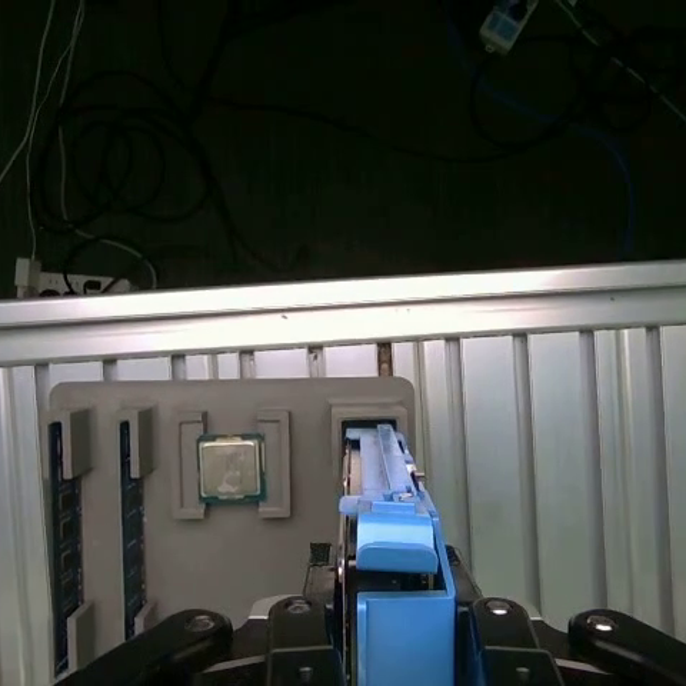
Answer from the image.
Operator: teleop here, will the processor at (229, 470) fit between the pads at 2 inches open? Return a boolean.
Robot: True
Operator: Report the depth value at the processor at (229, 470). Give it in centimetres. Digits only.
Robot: 31.0
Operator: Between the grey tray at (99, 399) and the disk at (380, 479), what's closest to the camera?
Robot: disk
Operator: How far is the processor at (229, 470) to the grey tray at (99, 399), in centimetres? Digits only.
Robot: 8.6
